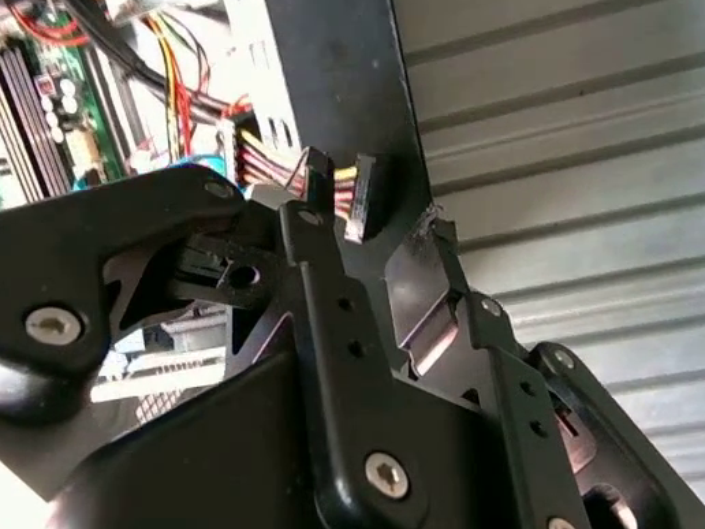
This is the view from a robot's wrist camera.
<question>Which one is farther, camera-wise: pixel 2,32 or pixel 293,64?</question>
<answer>pixel 2,32</answer>
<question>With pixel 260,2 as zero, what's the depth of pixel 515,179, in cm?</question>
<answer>17.8 centimeters</answer>
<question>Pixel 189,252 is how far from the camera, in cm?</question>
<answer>10.4 centimeters</answer>
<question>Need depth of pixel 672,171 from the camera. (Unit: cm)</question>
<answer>32.1 centimeters</answer>
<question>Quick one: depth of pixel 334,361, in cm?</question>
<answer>7.7 centimeters</answer>
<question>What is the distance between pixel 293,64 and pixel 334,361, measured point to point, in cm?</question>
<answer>10.9 centimeters</answer>
